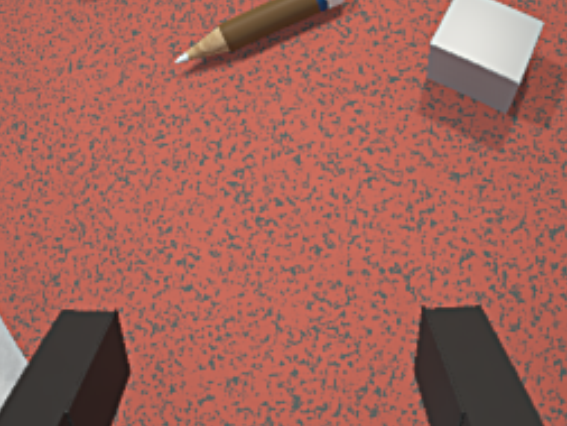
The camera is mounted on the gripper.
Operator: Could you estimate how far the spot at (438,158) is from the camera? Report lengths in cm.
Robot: 23.9 cm from the camera.
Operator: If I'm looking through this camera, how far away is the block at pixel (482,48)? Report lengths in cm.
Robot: 21.5 cm or so.
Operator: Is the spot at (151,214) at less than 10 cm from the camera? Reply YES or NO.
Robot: NO
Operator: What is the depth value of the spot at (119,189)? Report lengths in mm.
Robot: Roughly 266 mm from the viewpoint.
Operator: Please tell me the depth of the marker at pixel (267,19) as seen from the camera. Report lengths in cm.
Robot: 25.8 cm or so.
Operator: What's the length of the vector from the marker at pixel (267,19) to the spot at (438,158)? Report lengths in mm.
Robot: roughly 109 mm
